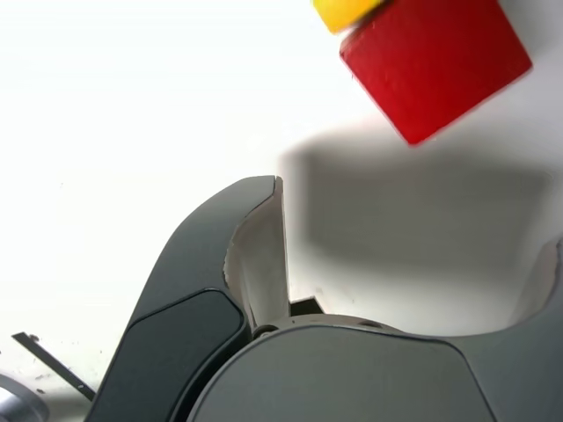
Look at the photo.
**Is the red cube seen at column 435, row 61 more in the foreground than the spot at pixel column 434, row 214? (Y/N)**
Y

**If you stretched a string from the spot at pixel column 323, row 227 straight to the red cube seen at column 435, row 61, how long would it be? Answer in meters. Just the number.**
0.103

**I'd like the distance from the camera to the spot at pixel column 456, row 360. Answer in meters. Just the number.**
0.054

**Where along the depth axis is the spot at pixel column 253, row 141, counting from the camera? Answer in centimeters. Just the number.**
16.8

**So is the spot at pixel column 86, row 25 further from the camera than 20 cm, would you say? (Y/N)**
N

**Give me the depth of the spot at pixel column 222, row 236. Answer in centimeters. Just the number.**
8.9

